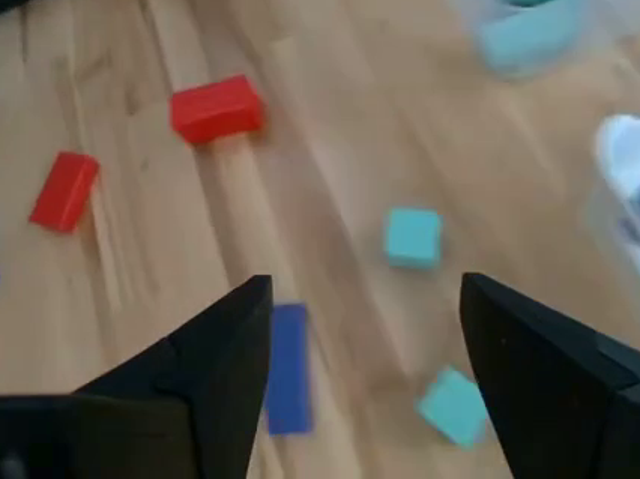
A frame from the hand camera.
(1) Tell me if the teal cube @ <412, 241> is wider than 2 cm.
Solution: Yes
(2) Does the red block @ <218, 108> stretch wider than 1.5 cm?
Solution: Yes
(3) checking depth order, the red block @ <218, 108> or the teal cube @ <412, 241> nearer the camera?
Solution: The teal cube
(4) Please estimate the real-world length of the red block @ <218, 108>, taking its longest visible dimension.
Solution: 6.5 cm
